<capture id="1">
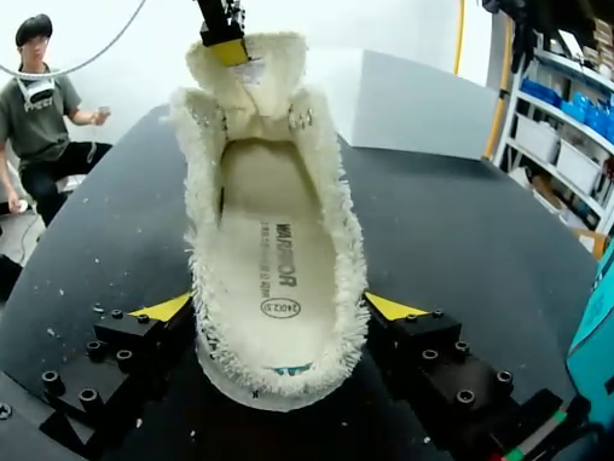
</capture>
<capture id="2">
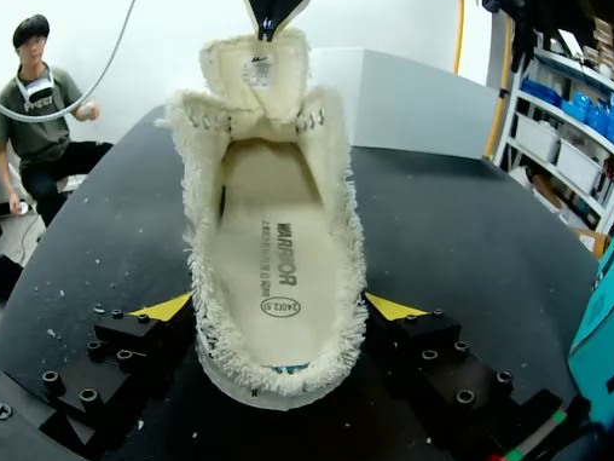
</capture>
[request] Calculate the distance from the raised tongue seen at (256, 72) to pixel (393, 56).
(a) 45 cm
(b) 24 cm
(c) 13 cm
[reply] (b)
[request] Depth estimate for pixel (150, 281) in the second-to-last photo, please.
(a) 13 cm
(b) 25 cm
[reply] (a)
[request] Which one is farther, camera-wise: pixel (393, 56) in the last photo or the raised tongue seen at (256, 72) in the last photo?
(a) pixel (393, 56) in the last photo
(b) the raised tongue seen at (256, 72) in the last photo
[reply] (a)
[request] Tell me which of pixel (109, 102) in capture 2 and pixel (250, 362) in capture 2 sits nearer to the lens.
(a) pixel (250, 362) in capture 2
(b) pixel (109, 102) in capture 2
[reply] (a)
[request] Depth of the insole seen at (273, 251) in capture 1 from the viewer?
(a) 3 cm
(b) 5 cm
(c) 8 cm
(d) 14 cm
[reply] (d)
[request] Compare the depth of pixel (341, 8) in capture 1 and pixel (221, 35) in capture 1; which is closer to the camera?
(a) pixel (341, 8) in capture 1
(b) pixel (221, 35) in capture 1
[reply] (b)
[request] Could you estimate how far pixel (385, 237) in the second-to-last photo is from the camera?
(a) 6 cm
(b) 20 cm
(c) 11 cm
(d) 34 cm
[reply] (b)
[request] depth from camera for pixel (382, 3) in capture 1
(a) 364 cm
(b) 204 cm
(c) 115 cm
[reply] (c)
